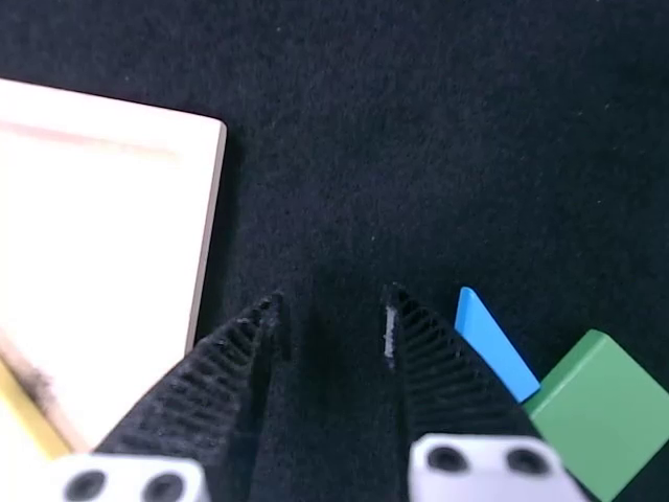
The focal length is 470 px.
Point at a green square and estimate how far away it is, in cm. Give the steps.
Location: (591, 407)
Endpoints: (553, 368), (649, 460)
Apparent size = √((649 - 553)² + (460 - 368)²) = 133 px
True size ≈ 3.7 cm
Depth = focal length · true size / apparent size = 470 · 3.7 / 133 = 13.1 cm
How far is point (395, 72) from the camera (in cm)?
13.8
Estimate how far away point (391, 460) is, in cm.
14.1
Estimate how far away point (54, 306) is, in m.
0.135
